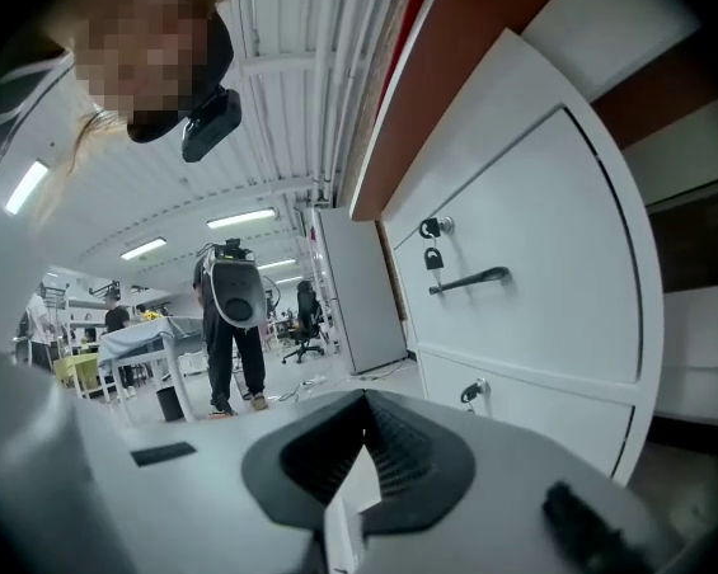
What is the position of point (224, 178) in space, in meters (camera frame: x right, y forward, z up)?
(-2.068, 2.419, 1.682)

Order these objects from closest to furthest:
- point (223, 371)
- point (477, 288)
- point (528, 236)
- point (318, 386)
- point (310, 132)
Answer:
point (528, 236) → point (477, 288) → point (223, 371) → point (318, 386) → point (310, 132)

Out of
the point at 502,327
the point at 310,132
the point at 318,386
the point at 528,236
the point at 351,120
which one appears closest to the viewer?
the point at 528,236

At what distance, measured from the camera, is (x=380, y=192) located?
28.8cm

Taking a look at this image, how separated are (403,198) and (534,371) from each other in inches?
10.53

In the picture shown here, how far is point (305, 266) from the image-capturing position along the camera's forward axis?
167.65 inches

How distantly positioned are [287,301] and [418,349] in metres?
4.12

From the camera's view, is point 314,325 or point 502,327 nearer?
point 502,327

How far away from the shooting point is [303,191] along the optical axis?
131.82 inches

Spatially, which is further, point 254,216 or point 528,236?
point 254,216

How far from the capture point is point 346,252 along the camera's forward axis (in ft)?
5.43

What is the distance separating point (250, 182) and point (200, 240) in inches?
80.48

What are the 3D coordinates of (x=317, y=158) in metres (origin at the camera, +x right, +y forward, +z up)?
(-0.544, 2.199, 1.655)

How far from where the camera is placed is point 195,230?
3.15 m

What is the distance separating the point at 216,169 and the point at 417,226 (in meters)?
3.32

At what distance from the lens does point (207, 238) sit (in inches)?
139.92

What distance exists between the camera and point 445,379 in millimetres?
254

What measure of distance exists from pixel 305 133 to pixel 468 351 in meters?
2.99

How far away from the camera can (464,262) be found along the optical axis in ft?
0.61

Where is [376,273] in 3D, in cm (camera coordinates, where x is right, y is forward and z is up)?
(15.7, 168.3, 11.8)

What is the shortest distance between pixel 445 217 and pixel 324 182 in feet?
9.89

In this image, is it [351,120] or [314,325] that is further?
[314,325]

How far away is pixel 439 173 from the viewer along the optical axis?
18.6 cm
